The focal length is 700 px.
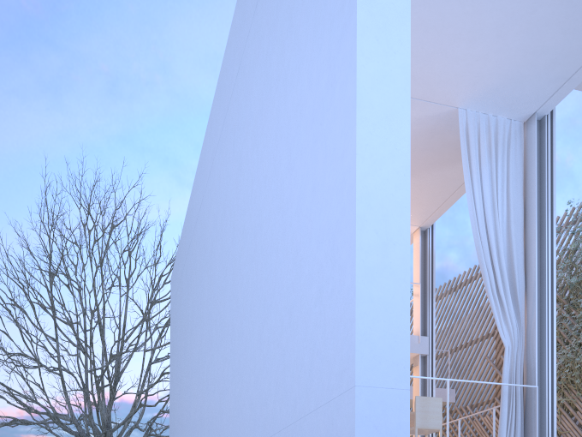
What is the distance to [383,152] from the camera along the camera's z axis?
8.48ft

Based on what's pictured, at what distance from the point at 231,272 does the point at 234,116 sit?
3.35ft

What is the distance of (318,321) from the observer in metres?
2.75

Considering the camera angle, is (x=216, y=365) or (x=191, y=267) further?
(x=191, y=267)

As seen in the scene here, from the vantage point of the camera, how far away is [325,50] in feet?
10.2

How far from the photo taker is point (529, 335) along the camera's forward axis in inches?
187

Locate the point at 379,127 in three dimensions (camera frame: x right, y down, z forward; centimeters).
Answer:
(29, -28, 261)

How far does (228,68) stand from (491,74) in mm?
1824

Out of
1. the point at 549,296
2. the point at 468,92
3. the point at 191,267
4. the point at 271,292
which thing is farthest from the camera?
the point at 191,267

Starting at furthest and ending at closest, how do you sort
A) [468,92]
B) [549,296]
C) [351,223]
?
[468,92] > [549,296] > [351,223]

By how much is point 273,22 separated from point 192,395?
3.75m

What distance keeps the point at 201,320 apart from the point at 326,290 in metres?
3.91

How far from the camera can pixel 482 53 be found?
4.81 meters

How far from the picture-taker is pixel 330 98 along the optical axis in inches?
116

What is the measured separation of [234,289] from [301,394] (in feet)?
6.52

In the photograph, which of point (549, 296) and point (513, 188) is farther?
point (513, 188)

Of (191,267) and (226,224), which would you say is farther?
(191,267)

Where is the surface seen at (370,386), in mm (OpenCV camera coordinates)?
(247, 498, 2255)

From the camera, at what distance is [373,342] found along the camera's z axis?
91.2 inches

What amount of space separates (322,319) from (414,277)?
14.1 feet

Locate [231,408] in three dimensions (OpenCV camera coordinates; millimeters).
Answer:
(-406, 1149, 4551)

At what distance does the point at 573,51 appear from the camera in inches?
187

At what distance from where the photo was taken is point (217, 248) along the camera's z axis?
225 inches
